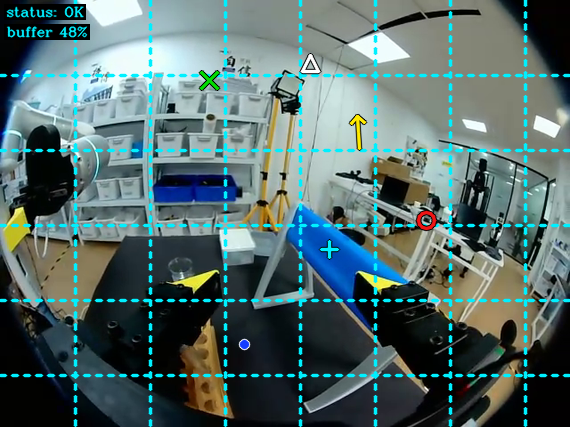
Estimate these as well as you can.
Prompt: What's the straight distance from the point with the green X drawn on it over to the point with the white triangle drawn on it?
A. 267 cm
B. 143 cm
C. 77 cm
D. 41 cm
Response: B. 143 cm

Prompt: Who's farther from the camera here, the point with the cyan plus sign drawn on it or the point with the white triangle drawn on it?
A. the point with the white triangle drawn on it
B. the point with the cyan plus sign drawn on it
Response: A. the point with the white triangle drawn on it

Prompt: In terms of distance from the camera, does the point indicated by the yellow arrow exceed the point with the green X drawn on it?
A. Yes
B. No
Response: A. Yes

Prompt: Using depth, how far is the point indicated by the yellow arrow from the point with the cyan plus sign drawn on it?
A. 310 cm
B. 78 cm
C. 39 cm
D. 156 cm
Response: A. 310 cm

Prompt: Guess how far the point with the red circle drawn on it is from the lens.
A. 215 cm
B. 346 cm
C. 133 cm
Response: C. 133 cm

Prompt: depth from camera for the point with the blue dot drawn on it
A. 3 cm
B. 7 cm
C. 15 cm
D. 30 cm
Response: D. 30 cm

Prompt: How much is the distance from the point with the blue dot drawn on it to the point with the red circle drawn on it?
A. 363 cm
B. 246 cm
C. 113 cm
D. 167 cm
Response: D. 167 cm

